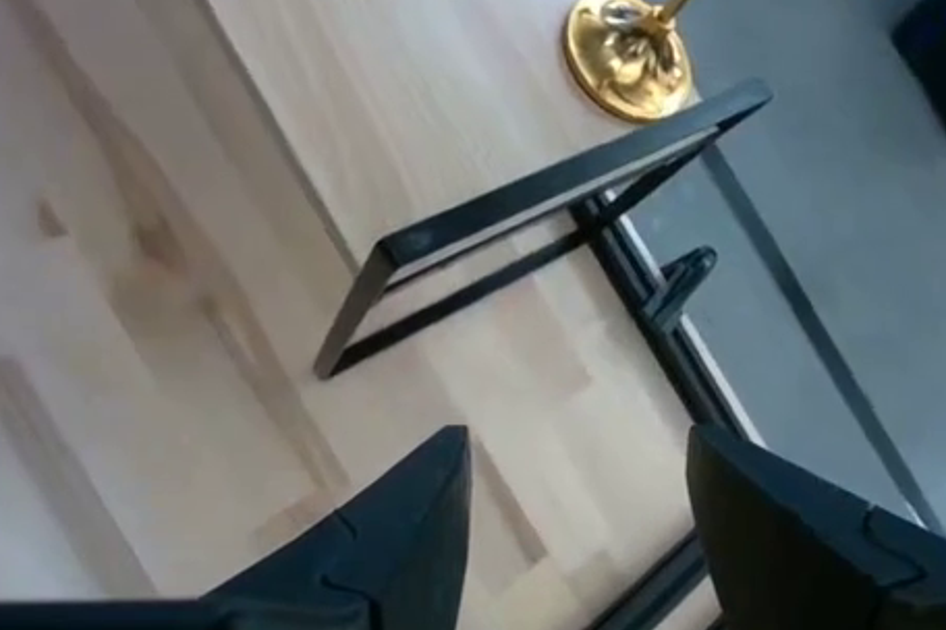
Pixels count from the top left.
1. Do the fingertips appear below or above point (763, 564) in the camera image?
above
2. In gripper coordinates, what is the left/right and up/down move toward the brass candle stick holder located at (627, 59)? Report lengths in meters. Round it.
0.03 meters right, 0.07 meters up
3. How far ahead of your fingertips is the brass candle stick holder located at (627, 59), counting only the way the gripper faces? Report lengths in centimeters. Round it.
23 centimeters
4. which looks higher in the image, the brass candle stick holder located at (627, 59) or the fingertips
the brass candle stick holder located at (627, 59)
